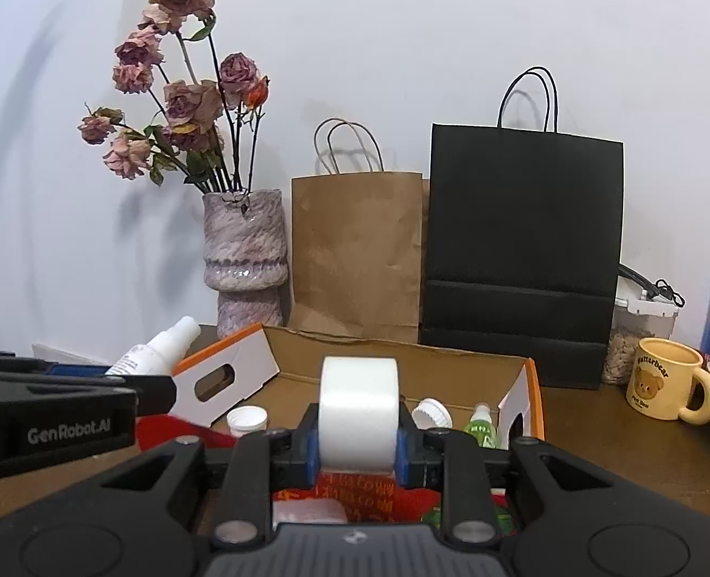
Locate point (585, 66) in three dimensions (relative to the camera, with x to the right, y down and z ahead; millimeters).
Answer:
(350, -348, 478)

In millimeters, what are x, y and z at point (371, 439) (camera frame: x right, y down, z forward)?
(5, 44, 112)

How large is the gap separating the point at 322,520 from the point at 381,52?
24.55 inches

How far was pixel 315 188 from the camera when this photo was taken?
1.959 ft

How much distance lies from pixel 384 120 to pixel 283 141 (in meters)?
0.172

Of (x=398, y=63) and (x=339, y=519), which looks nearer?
(x=339, y=519)

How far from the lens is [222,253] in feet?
1.849

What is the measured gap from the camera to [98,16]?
2.264 feet

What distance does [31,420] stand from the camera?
7.2cm

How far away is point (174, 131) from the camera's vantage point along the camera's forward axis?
1.488ft

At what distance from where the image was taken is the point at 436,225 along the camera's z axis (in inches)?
19.38

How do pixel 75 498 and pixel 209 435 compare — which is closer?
pixel 75 498

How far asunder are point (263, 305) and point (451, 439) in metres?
0.541

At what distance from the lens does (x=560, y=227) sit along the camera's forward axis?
44.6 cm

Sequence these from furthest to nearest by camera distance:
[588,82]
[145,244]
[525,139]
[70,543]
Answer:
1. [145,244]
2. [588,82]
3. [525,139]
4. [70,543]

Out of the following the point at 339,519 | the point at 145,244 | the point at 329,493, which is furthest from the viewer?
the point at 145,244

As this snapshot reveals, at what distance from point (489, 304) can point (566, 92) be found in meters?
0.351

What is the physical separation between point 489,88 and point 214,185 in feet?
1.421

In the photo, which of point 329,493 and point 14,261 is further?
point 14,261

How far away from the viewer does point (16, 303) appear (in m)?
0.979

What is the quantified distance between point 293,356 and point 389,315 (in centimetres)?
15.2

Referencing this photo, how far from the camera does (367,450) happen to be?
0.112m

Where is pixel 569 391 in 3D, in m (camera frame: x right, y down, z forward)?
(0.283, 0.131, 0.466)
